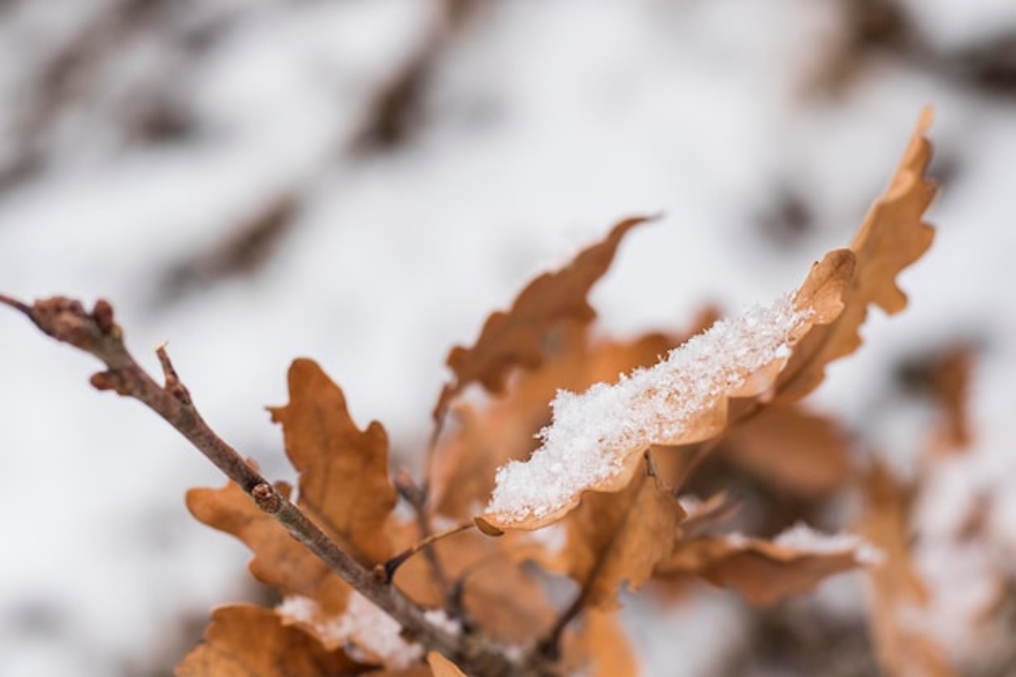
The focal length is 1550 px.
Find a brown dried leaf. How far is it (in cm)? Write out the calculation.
Position in the image: (679, 403)
Edge pixels: (490, 530), (851, 273)
Size in the image = sqrt((851 - 490)^2 + (530 - 273)^2) = 443 px
Actual size: about 6.0 cm
Depth = focal length * actual size / size in the image = 1550 * 6.0 / 443 = 21.0 cm
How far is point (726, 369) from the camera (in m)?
0.214
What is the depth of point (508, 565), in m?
0.278
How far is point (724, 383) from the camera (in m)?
0.211
